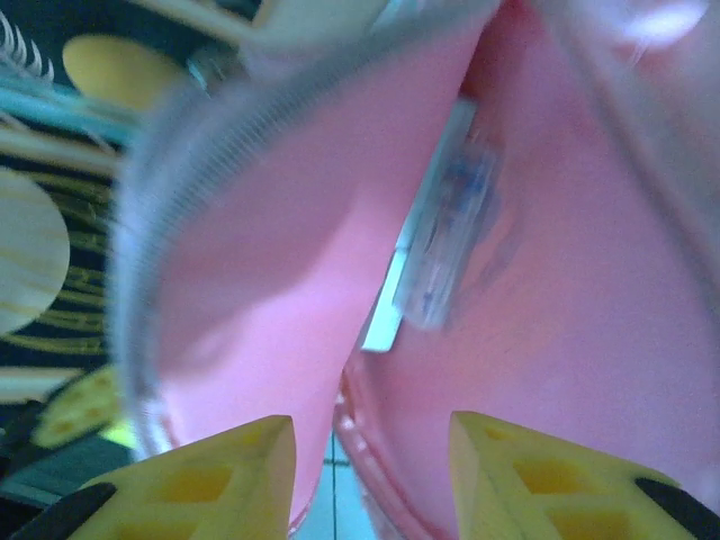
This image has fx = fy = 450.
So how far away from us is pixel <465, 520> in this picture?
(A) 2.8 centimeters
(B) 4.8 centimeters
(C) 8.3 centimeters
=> C
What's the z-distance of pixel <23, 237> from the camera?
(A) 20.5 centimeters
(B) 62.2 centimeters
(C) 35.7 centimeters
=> B
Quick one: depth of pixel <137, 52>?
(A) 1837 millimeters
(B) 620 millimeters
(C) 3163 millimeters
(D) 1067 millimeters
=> B
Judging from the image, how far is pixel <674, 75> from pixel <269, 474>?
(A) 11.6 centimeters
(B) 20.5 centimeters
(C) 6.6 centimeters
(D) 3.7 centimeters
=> B
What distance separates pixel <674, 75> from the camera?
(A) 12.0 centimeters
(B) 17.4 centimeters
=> B
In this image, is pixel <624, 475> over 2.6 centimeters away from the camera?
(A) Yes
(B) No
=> A
